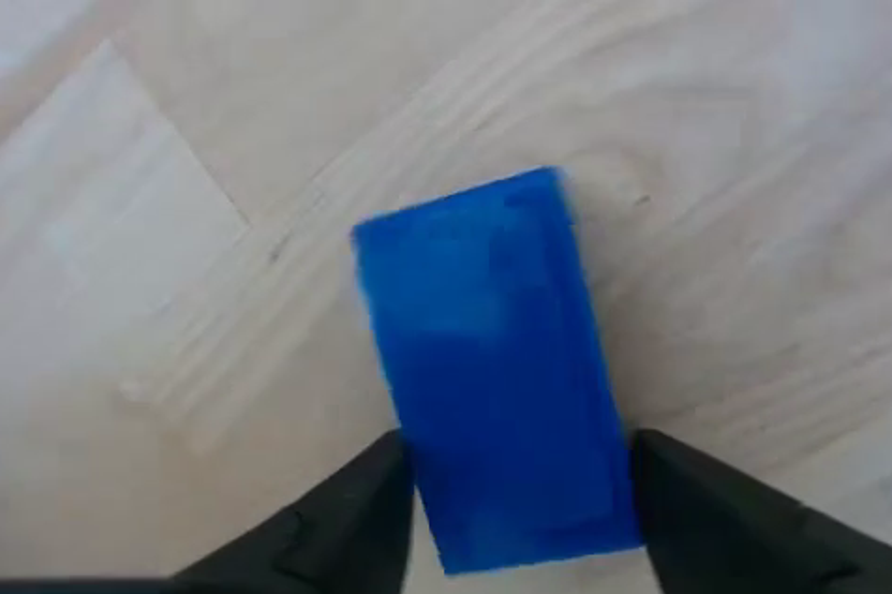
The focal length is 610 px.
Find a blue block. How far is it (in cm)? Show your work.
Pixel: (497, 366)
Edge pixels: (451, 195), (541, 561)
Size in the image = √((541 - 451)² + (561 - 195)²) = 377 px
Physical size ≈ 6.0 cm
Depth = focal length · physical size / size in the image = 610 · 6.0 / 377 = 9.7 cm
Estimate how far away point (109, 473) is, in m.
0.13
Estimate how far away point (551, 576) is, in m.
0.11
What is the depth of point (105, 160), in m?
0.12
